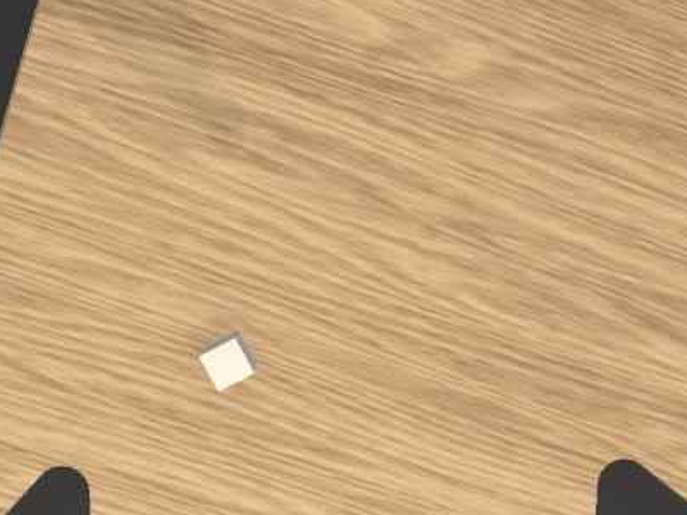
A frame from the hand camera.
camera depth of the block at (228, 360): 0.328 metres
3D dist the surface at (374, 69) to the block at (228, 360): 0.140 metres
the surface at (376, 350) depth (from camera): 0.350 metres
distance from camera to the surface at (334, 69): 0.336 metres
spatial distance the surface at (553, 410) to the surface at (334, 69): 0.183 metres
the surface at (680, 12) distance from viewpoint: 0.343 metres
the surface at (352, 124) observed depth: 0.339 metres
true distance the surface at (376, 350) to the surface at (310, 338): 0.030 metres
